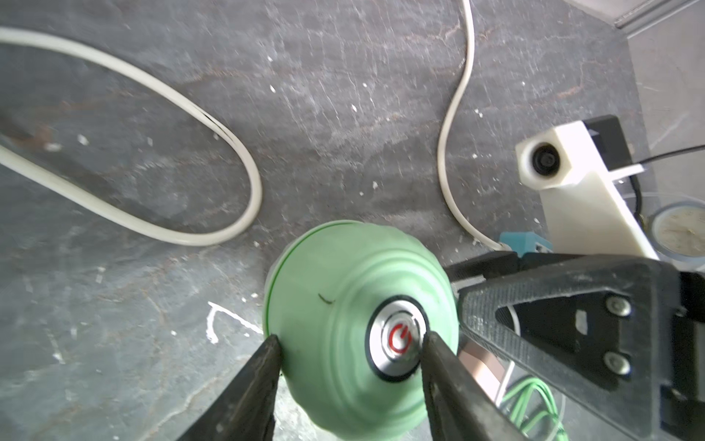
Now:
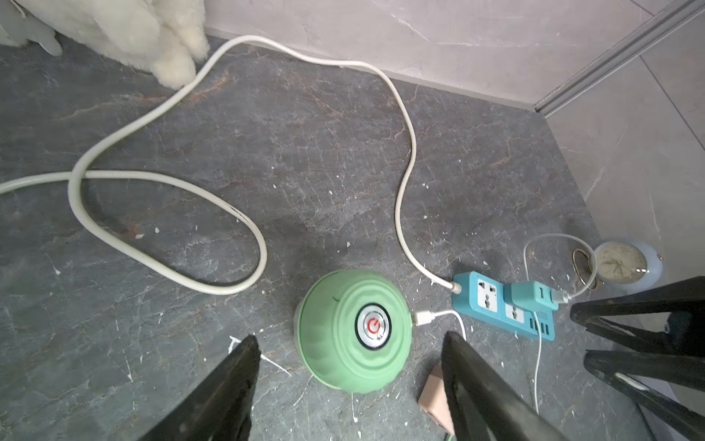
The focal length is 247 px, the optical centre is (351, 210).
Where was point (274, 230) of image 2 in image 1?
[272, 156]
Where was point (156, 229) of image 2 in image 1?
[82, 139]
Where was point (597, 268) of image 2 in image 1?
[656, 236]
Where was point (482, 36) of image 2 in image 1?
out of view
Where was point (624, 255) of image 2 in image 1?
[700, 223]
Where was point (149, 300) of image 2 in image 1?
[79, 249]
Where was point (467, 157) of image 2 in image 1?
[532, 79]
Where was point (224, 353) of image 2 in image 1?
[201, 325]
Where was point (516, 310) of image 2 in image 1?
hidden
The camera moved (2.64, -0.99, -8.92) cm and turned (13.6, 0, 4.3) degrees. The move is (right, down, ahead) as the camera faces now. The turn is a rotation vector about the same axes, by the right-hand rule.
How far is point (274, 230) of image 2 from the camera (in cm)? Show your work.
Same point in image 1: (272, 156)
Lens distortion: small
Corrected for the turn = (272, 156) rotated by (-13.6, 0, -4.3) degrees = (272, 221)
Parallax in y = 221 − 230 = -9 px, too small to triangulate
Depth by eye ≈ 28.9 cm
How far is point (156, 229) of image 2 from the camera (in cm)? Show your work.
Same point in image 1: (82, 139)
Lens distortion: small
Corrected for the turn = (82, 139) rotated by (-13.6, 0, -4.3) degrees = (88, 219)
Parallax in x = 88 − 156 = -68 px
Pixels from centre = 88 − 351 = -263 px
Depth = (focal length × move right − pixels from centre × move ahead) / parallax = (247 × 2.64 − (-263) × (-8.92)) / (-68) = (652.08 − 2345.96) / (-68) = -1693.88 / (-68) = 24.9 cm
